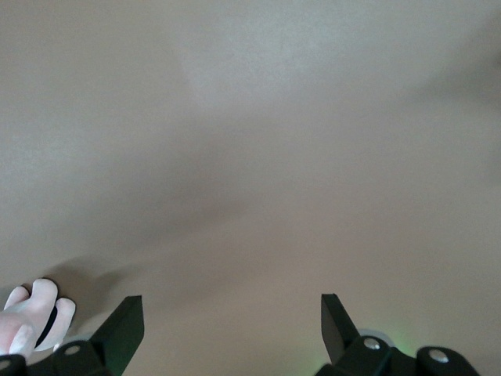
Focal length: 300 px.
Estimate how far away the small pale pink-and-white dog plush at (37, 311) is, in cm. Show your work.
True size: about 11.5 cm
Endpoints: (37, 280), (37, 350)
Apparent size = 350 - 280 = 70 px
Distance = focal length * true size / apparent size = 300 * 11.5 / 70 = 49.3 cm
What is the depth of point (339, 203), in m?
0.538
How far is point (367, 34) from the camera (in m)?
0.456
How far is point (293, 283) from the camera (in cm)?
58.2
